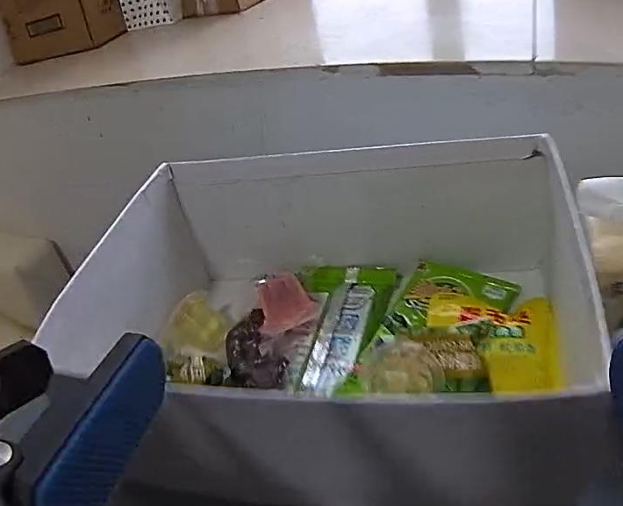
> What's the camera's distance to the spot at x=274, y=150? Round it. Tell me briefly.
Depth: 22 inches.
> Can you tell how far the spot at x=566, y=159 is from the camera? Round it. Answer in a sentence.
The depth is 18 inches.
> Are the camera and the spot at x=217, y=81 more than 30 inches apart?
No.
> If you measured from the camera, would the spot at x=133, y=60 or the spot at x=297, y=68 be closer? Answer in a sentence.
That would be the spot at x=297, y=68.
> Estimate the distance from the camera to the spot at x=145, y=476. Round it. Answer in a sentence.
The depth is 12 inches.
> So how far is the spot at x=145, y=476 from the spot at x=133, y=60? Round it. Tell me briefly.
Best guess: 21 inches.
